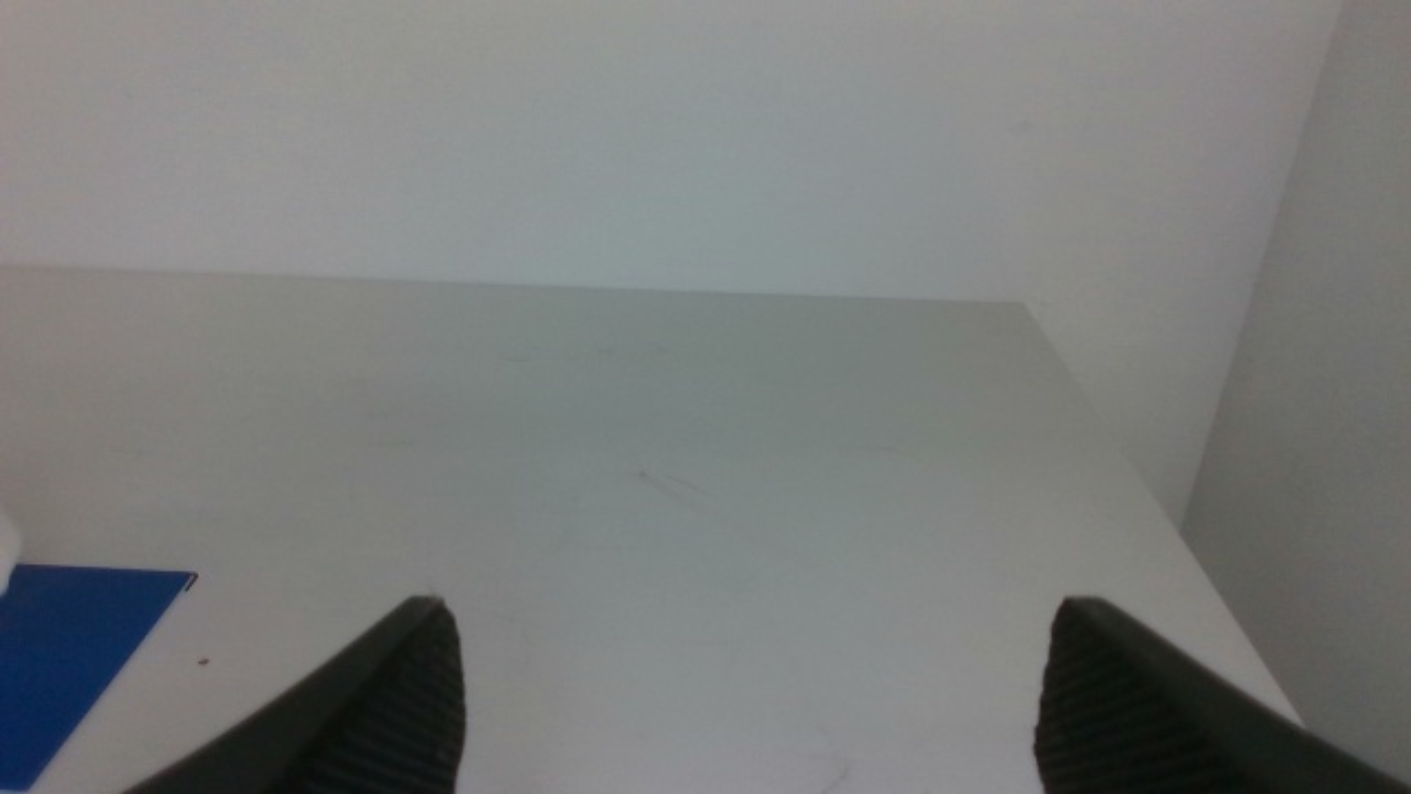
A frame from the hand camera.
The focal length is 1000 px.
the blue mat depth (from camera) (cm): 35
